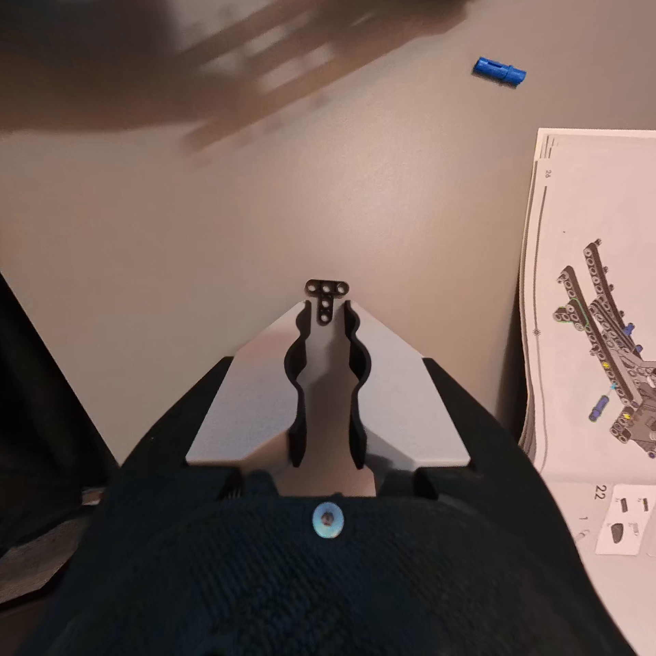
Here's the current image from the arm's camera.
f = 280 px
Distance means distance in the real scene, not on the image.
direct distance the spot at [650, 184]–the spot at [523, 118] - 8 cm
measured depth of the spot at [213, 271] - 15 cm
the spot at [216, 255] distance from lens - 15 cm
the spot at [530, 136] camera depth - 14 cm
